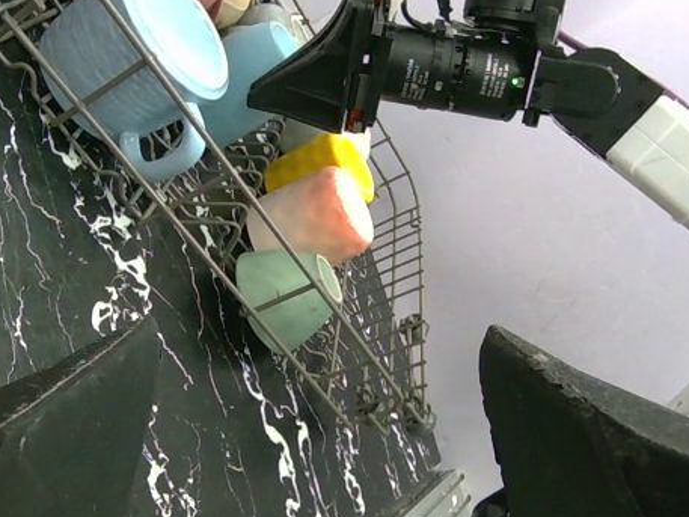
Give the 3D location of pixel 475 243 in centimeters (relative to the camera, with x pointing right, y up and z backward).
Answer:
(18.3, 2.1, -83.5)

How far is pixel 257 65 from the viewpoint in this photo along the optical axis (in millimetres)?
478

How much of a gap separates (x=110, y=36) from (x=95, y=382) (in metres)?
0.29

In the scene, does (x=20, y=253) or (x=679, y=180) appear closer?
(x=20, y=253)

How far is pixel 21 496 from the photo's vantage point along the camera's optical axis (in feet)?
0.27

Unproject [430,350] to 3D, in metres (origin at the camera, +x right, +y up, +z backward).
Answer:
(0.121, -0.130, -0.843)

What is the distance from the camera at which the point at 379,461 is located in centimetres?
62.4

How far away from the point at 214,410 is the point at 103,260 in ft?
0.43

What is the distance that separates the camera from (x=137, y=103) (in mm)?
367

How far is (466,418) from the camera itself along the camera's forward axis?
2.666ft

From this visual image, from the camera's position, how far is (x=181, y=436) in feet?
1.24

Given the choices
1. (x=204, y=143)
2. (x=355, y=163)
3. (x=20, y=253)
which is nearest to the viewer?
(x=20, y=253)

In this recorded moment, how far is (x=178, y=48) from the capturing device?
364mm

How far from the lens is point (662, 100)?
1.308 feet

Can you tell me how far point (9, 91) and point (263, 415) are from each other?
0.29 metres

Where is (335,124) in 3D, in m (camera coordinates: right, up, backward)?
(-0.007, 0.104, -0.460)

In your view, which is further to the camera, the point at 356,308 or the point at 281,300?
the point at 356,308

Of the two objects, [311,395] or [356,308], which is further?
[356,308]

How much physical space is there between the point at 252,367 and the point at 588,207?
51.9 centimetres

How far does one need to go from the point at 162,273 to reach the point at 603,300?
1.883 feet

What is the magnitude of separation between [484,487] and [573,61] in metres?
0.59

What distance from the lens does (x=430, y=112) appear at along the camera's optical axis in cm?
88.5

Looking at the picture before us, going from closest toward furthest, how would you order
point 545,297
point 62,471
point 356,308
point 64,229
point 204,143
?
1. point 62,471
2. point 64,229
3. point 204,143
4. point 356,308
5. point 545,297
